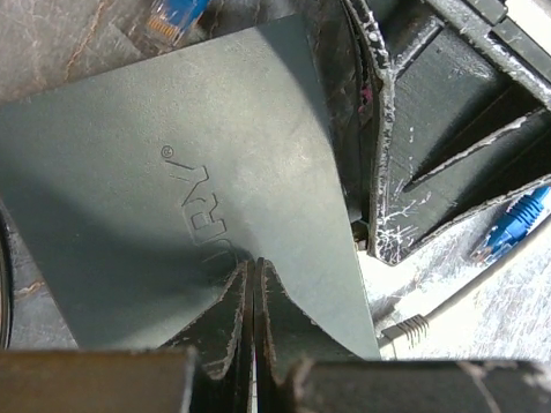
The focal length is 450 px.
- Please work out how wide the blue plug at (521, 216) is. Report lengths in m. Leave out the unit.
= 0.016
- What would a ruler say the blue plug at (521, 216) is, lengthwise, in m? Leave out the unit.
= 0.051
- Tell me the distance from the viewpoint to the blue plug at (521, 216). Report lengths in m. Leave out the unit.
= 0.224
